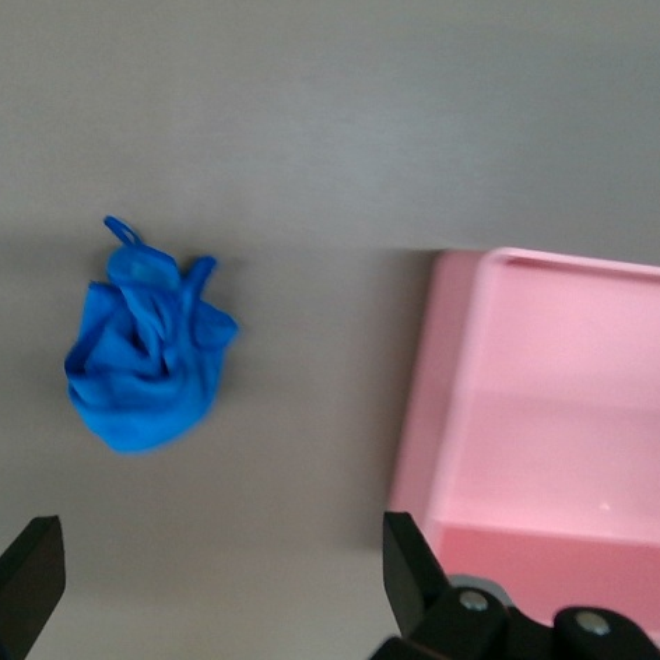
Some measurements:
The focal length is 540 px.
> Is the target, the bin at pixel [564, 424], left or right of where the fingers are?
Right
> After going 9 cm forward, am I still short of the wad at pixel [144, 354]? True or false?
True
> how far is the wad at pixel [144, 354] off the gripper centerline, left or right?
Left by 6.6 cm
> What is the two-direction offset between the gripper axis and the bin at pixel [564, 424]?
Right by 25.0 cm / down by 4.5 cm
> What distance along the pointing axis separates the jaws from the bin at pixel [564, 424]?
24.7 cm
